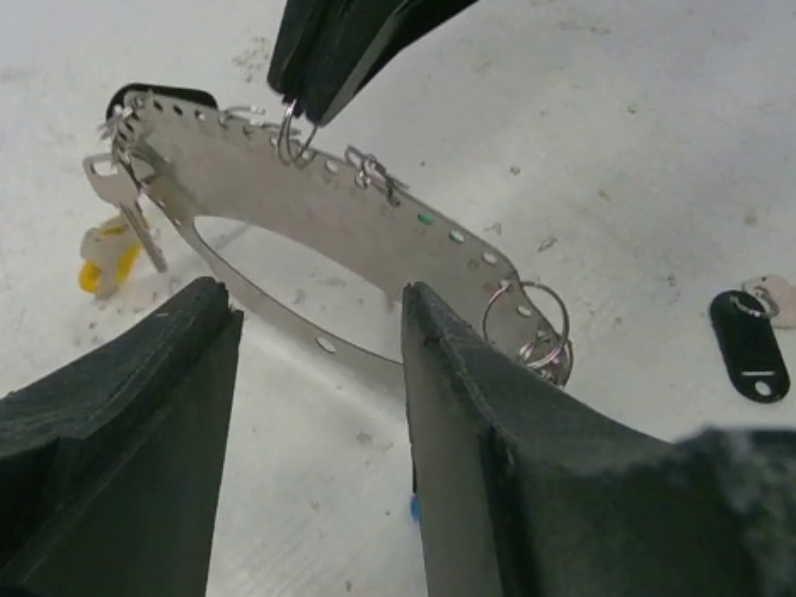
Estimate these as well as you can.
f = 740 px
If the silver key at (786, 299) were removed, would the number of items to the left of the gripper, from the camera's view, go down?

no

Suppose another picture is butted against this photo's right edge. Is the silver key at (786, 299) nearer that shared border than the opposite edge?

yes

